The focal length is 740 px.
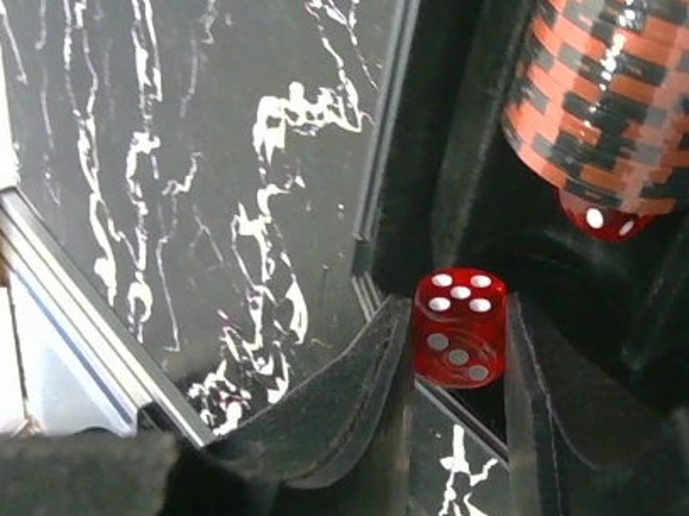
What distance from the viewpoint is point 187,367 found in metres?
0.412

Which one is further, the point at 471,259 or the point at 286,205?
the point at 286,205

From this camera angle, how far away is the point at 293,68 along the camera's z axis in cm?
24.7

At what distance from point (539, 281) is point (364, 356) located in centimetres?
7.3

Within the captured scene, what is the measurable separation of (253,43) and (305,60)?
0.029m

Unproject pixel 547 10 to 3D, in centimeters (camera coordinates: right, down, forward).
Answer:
(3.3, -4.0, 11.3)

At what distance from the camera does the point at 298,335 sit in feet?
1.006

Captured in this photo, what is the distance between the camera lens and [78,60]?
1.241ft

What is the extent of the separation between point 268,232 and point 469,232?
14.7 centimetres

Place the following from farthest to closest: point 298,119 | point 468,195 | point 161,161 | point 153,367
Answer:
point 153,367 > point 161,161 > point 298,119 > point 468,195

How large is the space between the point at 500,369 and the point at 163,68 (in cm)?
22.5

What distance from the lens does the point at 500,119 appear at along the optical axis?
5.60 inches

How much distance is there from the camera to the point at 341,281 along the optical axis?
0.270m

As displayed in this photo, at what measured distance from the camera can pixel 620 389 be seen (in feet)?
0.289

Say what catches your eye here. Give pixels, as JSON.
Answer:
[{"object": "red die", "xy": [605, 220]}]

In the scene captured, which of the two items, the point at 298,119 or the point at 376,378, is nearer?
the point at 376,378

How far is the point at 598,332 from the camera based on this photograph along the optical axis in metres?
0.155

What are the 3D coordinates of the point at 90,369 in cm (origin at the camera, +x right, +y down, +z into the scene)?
(-17.1, 7.6, 54.6)
